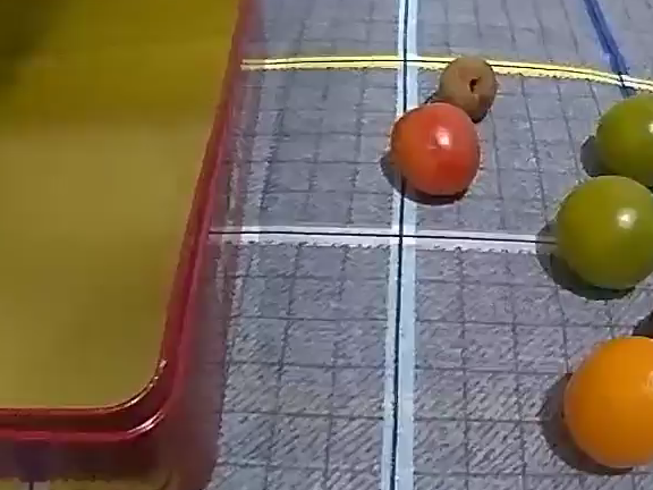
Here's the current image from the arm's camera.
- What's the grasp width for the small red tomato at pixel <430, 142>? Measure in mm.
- Somewhere near 31 millimetres.
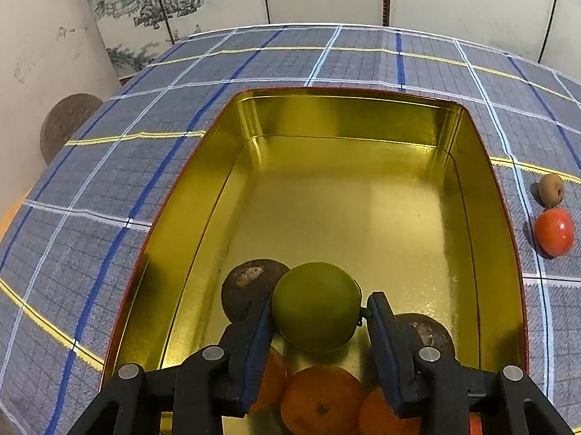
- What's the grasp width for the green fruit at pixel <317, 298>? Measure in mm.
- Somewhere near 33 millimetres.
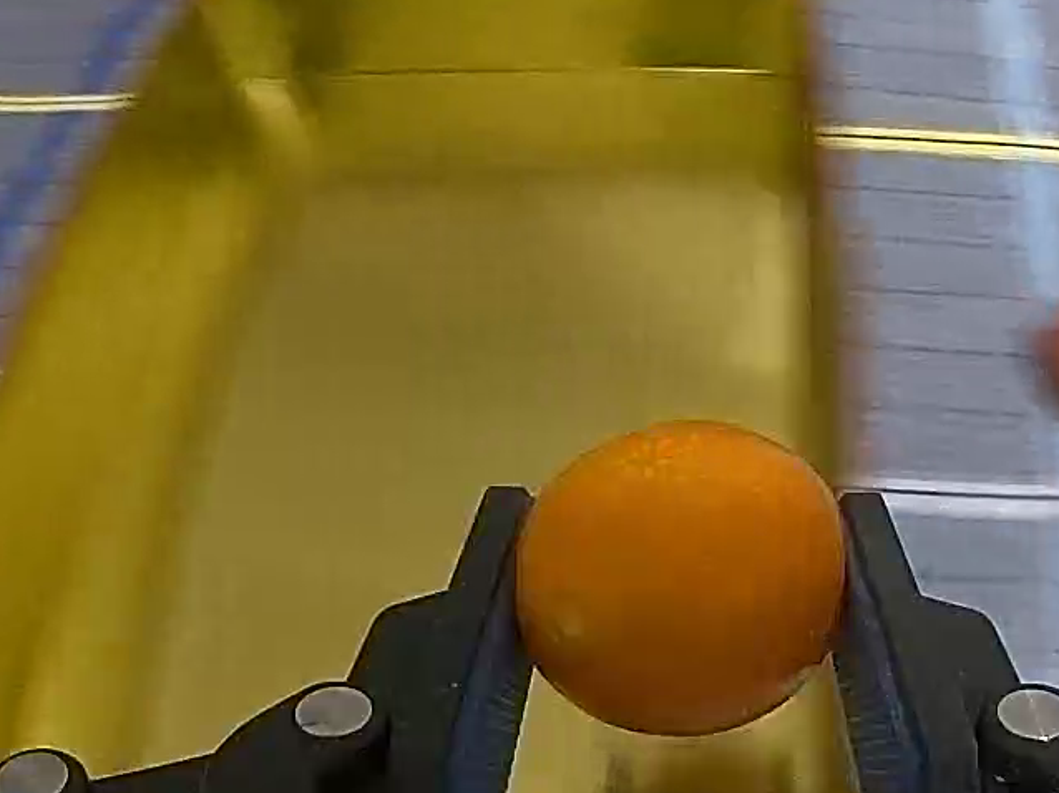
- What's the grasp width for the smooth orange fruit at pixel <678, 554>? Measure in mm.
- Somewhere near 33 millimetres.
